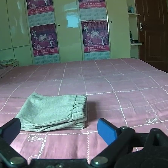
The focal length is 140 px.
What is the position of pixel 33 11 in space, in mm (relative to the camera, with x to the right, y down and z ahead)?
(-707, -1088, 1799)

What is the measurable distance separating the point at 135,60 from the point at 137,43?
0.948m

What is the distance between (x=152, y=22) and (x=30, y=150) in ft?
9.796

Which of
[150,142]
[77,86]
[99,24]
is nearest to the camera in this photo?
[150,142]

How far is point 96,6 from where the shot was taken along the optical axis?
1.866 metres

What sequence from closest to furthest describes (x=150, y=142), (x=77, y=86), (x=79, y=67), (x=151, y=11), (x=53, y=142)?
(x=150, y=142)
(x=53, y=142)
(x=77, y=86)
(x=79, y=67)
(x=151, y=11)

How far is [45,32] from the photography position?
1.938m

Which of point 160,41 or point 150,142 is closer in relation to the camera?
point 150,142

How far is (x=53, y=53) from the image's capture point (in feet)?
6.744

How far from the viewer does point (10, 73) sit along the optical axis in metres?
1.330

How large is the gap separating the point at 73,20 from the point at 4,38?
1.116 m

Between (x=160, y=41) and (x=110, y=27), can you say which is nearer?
(x=110, y=27)

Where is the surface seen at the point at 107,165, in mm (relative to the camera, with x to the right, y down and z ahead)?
(12, 36, 56)

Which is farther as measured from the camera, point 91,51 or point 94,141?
point 91,51

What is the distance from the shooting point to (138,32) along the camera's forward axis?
8.207 feet

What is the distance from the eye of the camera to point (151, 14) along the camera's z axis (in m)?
2.398

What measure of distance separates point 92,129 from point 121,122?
12.4cm

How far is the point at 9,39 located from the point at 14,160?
2.284m

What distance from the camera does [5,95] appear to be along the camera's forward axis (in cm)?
78.7

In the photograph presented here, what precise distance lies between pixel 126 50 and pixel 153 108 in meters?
1.704

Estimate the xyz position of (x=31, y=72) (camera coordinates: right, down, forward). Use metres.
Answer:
(-0.507, -0.114, 1.307)

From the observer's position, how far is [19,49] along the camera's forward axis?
198.2 cm

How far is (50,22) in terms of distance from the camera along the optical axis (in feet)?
6.200
